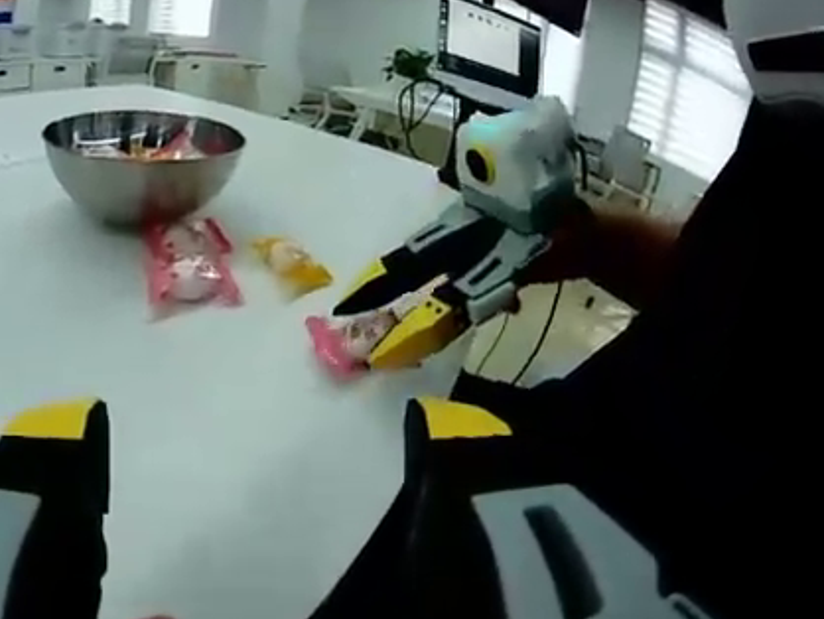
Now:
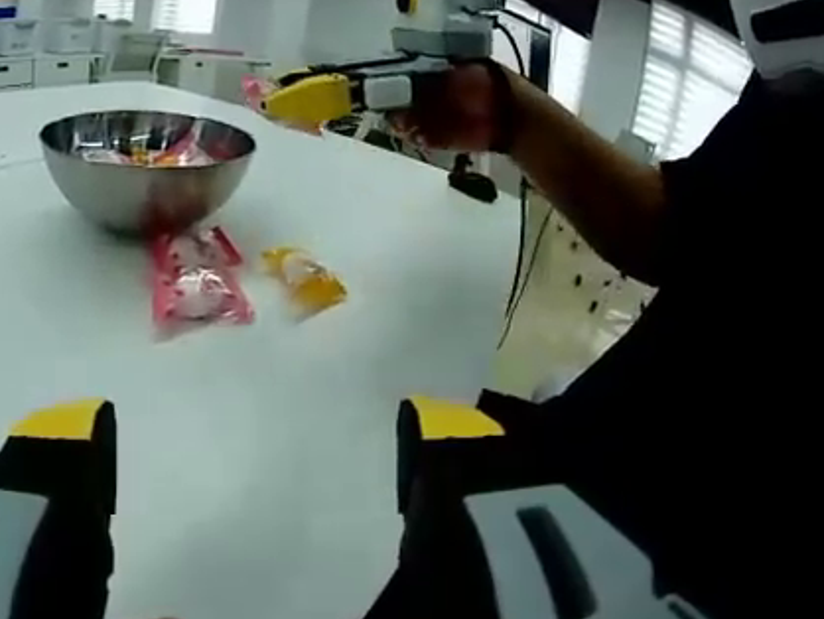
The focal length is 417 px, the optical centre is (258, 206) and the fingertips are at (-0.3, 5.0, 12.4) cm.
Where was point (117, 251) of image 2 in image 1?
[114, 242]
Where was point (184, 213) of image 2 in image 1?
[178, 204]
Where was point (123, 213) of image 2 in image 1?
[121, 206]
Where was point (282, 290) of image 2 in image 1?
[270, 276]
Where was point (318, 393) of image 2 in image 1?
[306, 375]
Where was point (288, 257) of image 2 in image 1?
[276, 245]
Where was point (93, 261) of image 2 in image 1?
[91, 253]
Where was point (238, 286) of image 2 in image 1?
[229, 271]
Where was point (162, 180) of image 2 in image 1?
[158, 173]
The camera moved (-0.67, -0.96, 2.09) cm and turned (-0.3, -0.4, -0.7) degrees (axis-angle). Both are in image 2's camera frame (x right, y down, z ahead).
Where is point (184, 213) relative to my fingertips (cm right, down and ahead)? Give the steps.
In image 1: (178, 204)
Lens distortion: small
Corrected for the turn = (178, 204) rotated by (0.3, 0.4, 0.7) degrees = (181, 201)
Disparity in y = 201 − 213 = -12 px
Pixels from centre = 201 − 206 = -5 px
Depth = (focal length × move down − pixels from centre × move ahead) ÷ disparity = (417 × (-0.96) − (-5) × 2.09) ÷ (-12) = (-400.32 − (-10.45)) ÷ (-12) = -389.87 ÷ (-12) = 32.5 cm
Right of the camera = (x − centre x) × depth ÷ focal length = (184 − 258) × 32.5 ÷ 417 = -5.8 cm
Down from the camera = (y − centre y) × depth ÷ focal length = (213 − 206) × 32.5 ÷ 417 = 0.5 cm
From the fingertips = (right, down, depth) − fingertips = (-5.8, 0.5, 32.5) − (-0.3, 5.0, 12.4) = (-5.5, -4.5, 20.1) cm
Would the fingertips close on that exact spot? no
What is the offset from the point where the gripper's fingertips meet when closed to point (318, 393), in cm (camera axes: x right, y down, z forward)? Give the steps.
In image 1: (306, 375)
Lens distortion: too large to triangulate
Estimated depth ≈ 22.9 cm
Right of the camera ≈ 3.6 cm
Down from the camera ≈ 11.1 cm
From the fingertips = (right, down, depth) − fingertips = (3.6, 11.1, 22.9) − (-0.3, 5.0, 12.4) = (3.9, 6.1, 10.5) cm
Would the fingertips close on that exact spot? no
